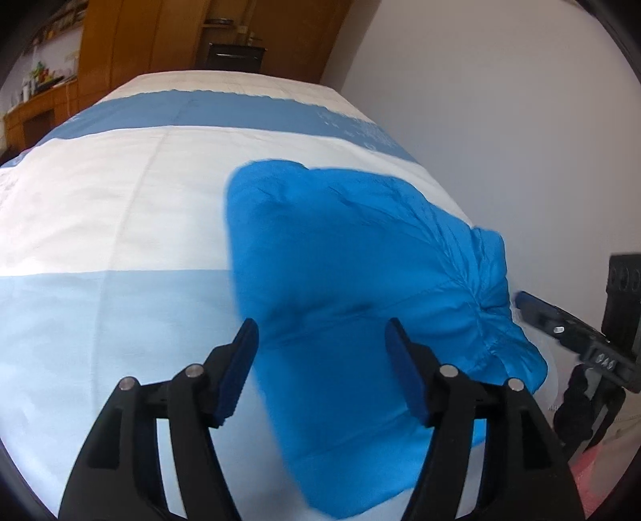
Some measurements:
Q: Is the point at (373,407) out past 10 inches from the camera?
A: No.
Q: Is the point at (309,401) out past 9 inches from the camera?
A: No.
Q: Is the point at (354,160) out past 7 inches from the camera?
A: Yes.
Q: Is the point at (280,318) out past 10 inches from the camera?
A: No.
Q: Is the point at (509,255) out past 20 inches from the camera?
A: Yes.
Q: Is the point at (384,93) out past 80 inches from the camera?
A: No.
